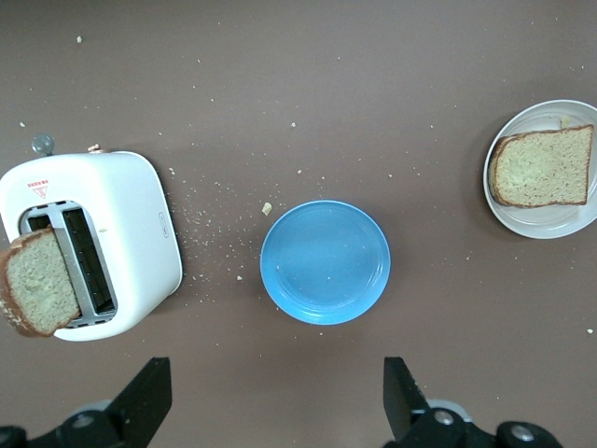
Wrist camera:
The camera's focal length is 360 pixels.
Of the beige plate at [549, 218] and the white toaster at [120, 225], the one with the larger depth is the beige plate.
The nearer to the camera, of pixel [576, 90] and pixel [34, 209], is pixel [34, 209].
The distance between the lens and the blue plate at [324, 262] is 57 centimetres.
